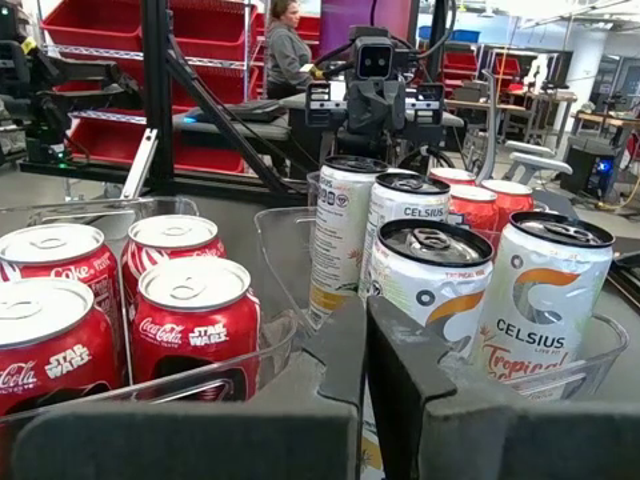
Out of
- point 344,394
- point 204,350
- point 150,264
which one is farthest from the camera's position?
point 150,264

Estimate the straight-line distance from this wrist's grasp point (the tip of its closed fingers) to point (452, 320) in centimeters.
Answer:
11.0

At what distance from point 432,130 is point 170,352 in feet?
1.60

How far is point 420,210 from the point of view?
0.908 feet

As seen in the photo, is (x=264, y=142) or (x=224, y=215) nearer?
(x=224, y=215)

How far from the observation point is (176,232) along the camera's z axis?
27.2cm

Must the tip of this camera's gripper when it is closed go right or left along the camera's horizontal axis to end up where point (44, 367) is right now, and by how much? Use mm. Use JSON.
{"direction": "left", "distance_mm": 122}

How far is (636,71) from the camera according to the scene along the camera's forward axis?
3.97 m

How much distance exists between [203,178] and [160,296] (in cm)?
68.3

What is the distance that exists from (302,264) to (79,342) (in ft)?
1.33

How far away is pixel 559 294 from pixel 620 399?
24.2 centimetres

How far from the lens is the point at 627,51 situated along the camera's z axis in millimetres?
4024

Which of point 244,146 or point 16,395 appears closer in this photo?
point 16,395

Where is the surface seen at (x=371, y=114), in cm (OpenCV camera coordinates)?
(6.5, -15.9, 54.3)

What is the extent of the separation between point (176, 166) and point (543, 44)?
176.45 inches

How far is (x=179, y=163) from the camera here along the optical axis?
96.8cm

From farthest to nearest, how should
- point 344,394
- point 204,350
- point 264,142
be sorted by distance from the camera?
point 264,142 > point 204,350 > point 344,394

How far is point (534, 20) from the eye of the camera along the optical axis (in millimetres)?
4086

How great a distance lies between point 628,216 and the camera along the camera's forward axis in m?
3.68

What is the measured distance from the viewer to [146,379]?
20.8 cm

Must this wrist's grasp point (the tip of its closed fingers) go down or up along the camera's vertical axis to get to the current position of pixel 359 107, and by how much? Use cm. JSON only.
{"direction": "up", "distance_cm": 18.9}

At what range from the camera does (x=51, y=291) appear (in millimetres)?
198

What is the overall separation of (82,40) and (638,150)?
467.6 centimetres

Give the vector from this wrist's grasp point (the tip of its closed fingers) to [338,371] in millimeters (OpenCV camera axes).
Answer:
(-7, 1, -42)

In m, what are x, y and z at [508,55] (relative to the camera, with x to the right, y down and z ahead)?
(1.808, -1.771, 4.116)

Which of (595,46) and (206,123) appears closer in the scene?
(206,123)

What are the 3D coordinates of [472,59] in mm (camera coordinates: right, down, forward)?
(1447, -1713, 4076)
